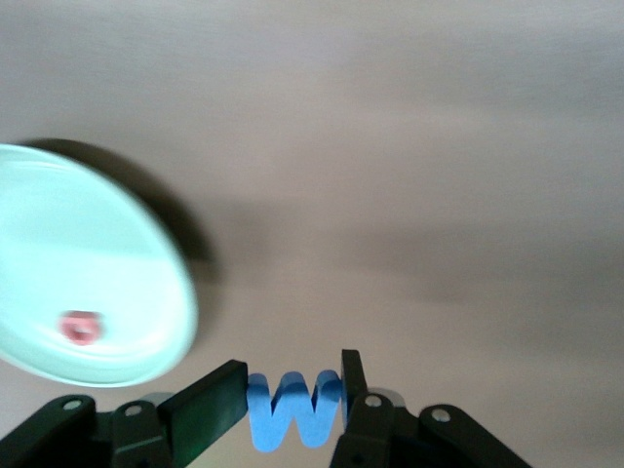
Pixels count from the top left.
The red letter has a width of 3 cm.
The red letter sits 30 cm from the camera.
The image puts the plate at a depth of 27 cm.
